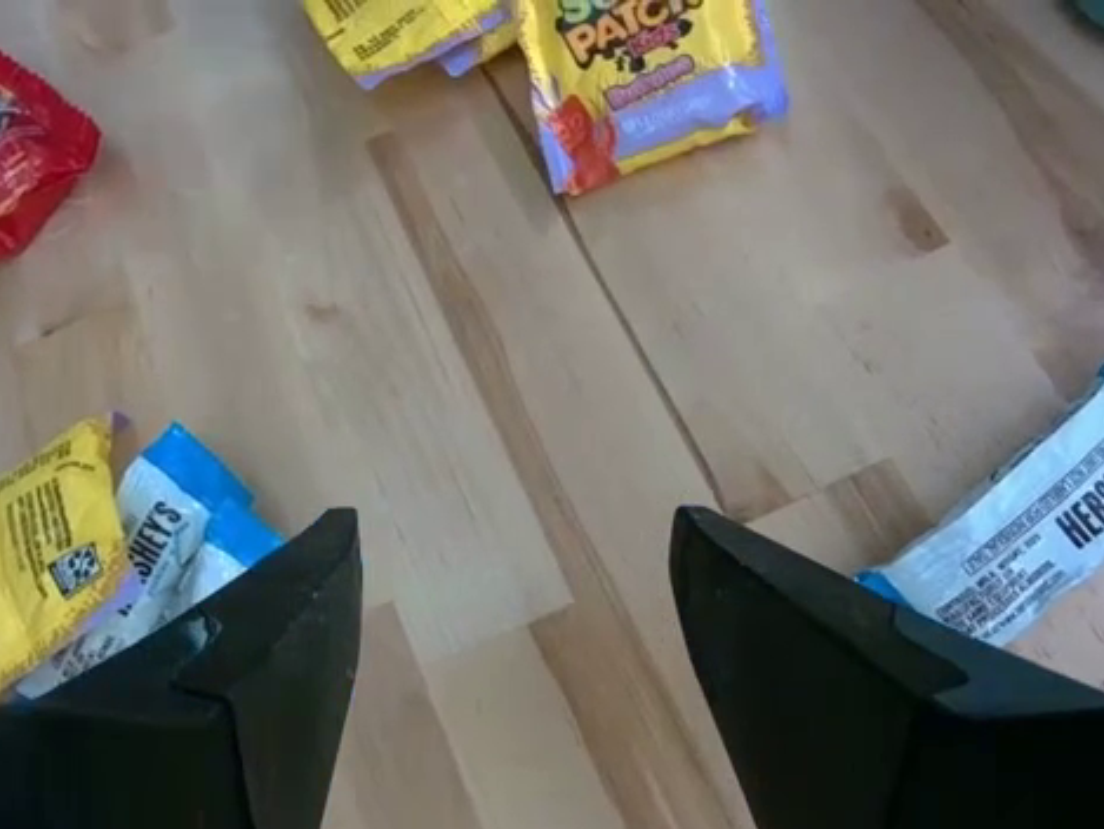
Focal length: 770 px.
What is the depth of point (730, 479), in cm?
19.7
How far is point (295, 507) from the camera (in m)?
0.216
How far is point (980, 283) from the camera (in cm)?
19.9
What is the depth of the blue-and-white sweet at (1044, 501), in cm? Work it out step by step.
Physical size ≈ 2.8 cm
Edge pixels: (1012, 462), (1098, 565)
Size in the image = √((1098 - 1012)² + (565 - 462)²) = 134 px
Depth = focal length · physical size / size in the image = 770 · 2.8 / 134 = 16.1 cm
